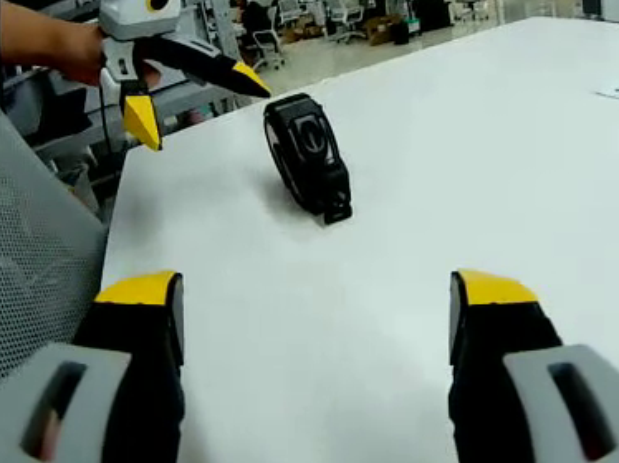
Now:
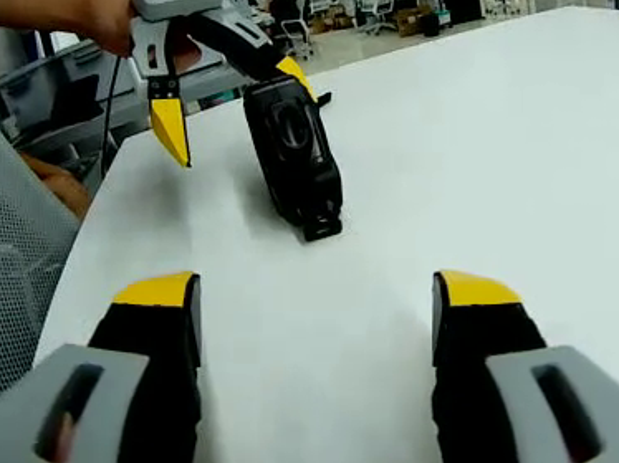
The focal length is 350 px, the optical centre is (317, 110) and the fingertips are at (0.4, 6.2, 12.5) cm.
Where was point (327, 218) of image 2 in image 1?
[342, 204]
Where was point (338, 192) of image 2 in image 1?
[346, 185]
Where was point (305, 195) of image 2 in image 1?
[322, 189]
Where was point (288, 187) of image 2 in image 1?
[309, 184]
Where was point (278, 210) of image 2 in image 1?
[299, 203]
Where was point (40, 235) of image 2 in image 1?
[72, 243]
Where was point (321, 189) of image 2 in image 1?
[334, 183]
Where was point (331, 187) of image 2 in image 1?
[341, 181]
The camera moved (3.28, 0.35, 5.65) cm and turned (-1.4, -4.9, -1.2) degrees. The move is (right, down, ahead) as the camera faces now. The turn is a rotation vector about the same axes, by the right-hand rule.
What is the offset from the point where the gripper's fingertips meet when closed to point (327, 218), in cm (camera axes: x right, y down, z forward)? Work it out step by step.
Match in image 1: (342, 204)
Lens distortion: small
With the camera's turn undone = (342, 204) rotated by (1.4, 4.9, 1.2) degrees = (370, 197)
Shift in x = 370 − 327 = 43 px
Pixels from centre = 370 − 317 = 53 px
Depth = (focal length × move right − pixels from centre × move ahead) / shift = (350 × 3.28 − 53 × 5.65) / 43 = (1148 − 299.45) / 43 = 848.55 / 43 = 19.7 cm
Right of the camera ≈ 0.6 cm
Down from the camera ≈ 6.3 cm
From the fingertips = (right, down, depth) − fingertips = (0.6, 6.3, 19.7) − (0.4, 6.2, 12.5) = (0.2, 0.1, 7.2) cm
Between the fingers? no
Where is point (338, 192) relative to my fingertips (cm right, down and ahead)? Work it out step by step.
Match in image 1: (346, 185)
Lens distortion: small
With the camera's turn undone = (346, 185) rotated by (1.4, 4.9, 1.2) degrees = (375, 178)
Shift in x = 375 − 338 = 37 px
Pixels from centre = 375 − 317 = 58 px
Depth = (focal length × move right − pixels from centre × move ahead) / shift = (350 × 3.28 − 58 × 5.65) / 37 = (1148 − 327.7) / 37 = 820.3 / 37 = 22.2 cm
Right of the camera = (x − centre x) × depth / focal length = (338 − 317) × 22.2 / 350 = 1.3 cm
Down from the camera = (y − centre y) × depth / focal length = (192 − 110) × 22.2 / 350 = 5.2 cm
From the fingertips = (right, down, depth) − fingertips = (1.3, 5.2, 22.2) − (0.4, 6.2, 12.5) = (0.9, -1.0, 9.7) cm
Between the fingers? no
